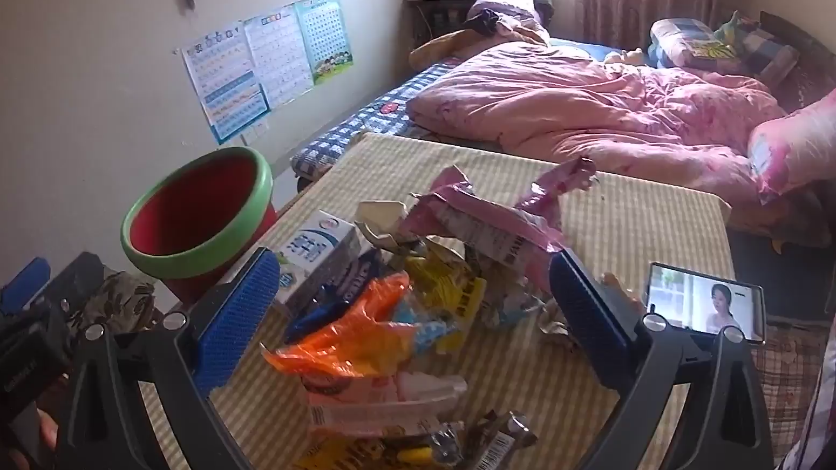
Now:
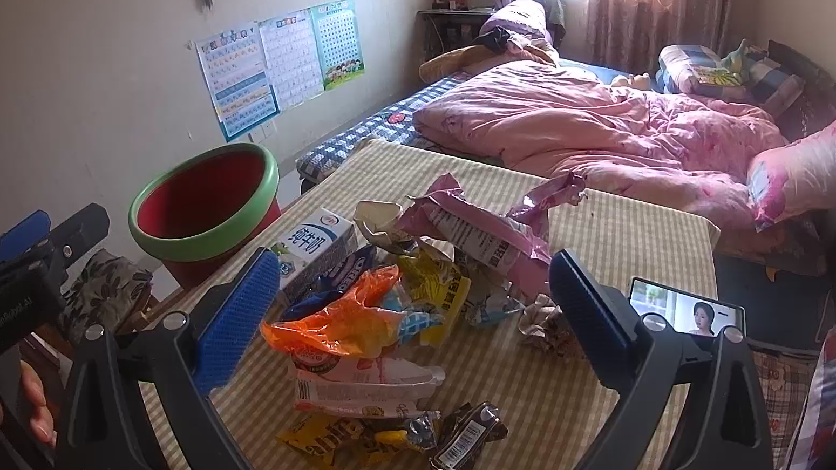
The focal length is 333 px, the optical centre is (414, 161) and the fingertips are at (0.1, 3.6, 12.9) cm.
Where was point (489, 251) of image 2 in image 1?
[503, 248]
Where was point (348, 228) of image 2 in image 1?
[349, 231]
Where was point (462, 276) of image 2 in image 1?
[476, 276]
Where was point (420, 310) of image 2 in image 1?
[435, 319]
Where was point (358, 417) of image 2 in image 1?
[377, 437]
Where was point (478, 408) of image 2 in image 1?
[505, 418]
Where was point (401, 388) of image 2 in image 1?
[421, 405]
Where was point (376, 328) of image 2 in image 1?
[390, 345]
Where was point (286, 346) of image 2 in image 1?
[294, 369]
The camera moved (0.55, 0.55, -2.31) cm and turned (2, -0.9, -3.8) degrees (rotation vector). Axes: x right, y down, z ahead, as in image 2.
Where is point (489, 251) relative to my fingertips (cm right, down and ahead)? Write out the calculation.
In image 1: (503, 248)
Lens distortion: small
Corrected for the turn = (503, 248) rotated by (-2, 0.9, 3.8) degrees = (503, 267)
Parallax in y = 267 − 251 = 16 px
Pixels from centre = 267 − 161 = 106 px
Depth = (focal length × move down − pixels from centre × move ahead) / parallax = (333 × 0.55 − 106 × (-2.31)) / 16 = (183.15 − (-244.86)) / 16 = 428.01 / 16 = 26.8 cm
Right of the camera ≈ 6.3 cm
Down from the camera ≈ 7.6 cm
From the fingertips = (right, down, depth) − fingertips = (6.3, 7.6, 26.8) − (0.1, 3.6, 12.9) = (6.2, 4.0, 13.9) cm
Between the fingers? no
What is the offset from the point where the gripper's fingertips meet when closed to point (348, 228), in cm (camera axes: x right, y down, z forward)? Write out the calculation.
In image 1: (349, 231)
Lens distortion: small
Corrected for the turn = (349, 231) rotated by (-2, 0.9, 3.8) degrees = (349, 239)
Parallax in y = 239 − 228 = 11 px
Pixels from centre = 239 − 161 = 78 px
Depth = (focal length × move down − pixels from centre × move ahead) / parallax = (333 × 0.55 − 78 × (-2.31)) / 11 = (183.15 − (-180.18)) / 11 = 363.33 / 11 = 33.0 cm
Right of the camera ≈ -6.7 cm
Down from the camera ≈ 6.9 cm
From the fingertips = (right, down, depth) − fingertips = (-6.7, 6.9, 33.0) − (0.1, 3.6, 12.9) = (-6.8, 3.3, 20.1) cm
Between the fingers? no
